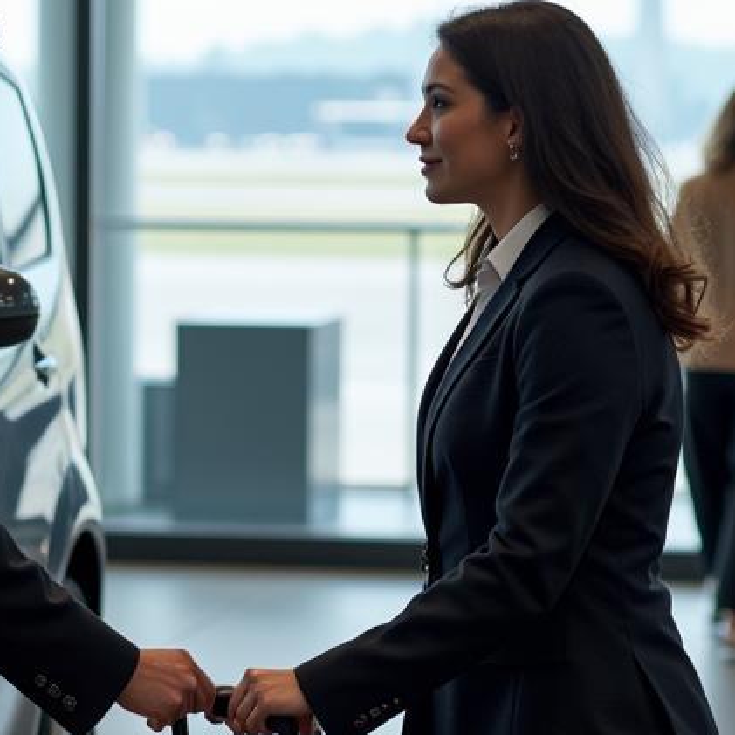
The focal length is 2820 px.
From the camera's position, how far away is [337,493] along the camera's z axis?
1216 cm

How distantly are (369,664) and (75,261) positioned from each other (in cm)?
949

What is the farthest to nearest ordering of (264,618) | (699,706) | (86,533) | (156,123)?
1. (156,123)
2. (264,618)
3. (86,533)
4. (699,706)

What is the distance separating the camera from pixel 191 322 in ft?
39.9

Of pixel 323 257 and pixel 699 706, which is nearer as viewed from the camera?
pixel 699 706

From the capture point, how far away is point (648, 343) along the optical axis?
9.94 feet

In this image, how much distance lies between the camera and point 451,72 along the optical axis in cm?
315

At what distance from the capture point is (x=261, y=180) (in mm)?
12126

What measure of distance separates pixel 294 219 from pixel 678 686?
907 cm

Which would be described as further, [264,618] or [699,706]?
[264,618]

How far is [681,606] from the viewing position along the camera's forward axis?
11.0 meters

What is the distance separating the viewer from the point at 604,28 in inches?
475

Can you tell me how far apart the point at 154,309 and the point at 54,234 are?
6.38 meters

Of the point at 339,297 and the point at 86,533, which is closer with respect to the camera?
the point at 86,533

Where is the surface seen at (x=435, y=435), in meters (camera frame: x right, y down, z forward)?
(0.08, 0.08, 3.13)

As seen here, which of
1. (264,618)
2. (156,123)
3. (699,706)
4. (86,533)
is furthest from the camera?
(156,123)

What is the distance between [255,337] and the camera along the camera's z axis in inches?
476

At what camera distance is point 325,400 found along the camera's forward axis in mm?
12090

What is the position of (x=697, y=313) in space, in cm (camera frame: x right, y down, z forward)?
(36, -6, 310)

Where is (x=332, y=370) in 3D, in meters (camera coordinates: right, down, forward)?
(-0.15, 0.01, 12.09)

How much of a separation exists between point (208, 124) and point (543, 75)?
9.15m

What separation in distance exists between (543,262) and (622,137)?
0.18 m

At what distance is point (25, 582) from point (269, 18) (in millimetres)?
9507
